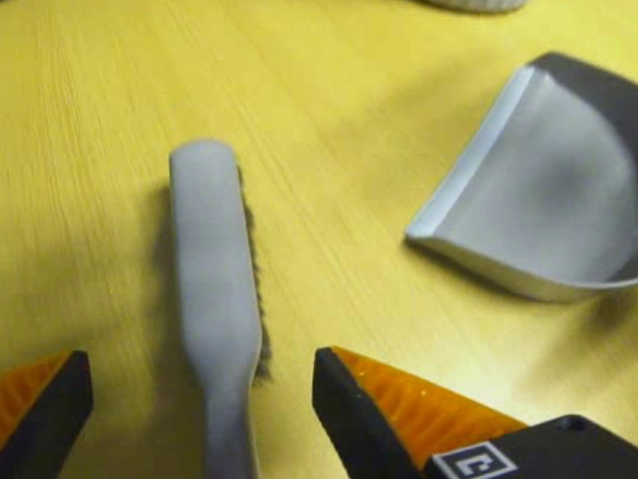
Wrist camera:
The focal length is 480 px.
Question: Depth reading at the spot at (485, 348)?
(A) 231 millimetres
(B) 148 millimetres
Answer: A

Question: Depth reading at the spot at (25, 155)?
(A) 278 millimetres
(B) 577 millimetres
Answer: A

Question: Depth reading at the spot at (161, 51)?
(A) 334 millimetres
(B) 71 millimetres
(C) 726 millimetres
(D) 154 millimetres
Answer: A

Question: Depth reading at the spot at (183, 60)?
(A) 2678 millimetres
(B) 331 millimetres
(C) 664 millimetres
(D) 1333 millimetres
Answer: B

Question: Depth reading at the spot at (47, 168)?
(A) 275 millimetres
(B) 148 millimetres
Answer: A

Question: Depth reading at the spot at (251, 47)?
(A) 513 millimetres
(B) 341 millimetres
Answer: B

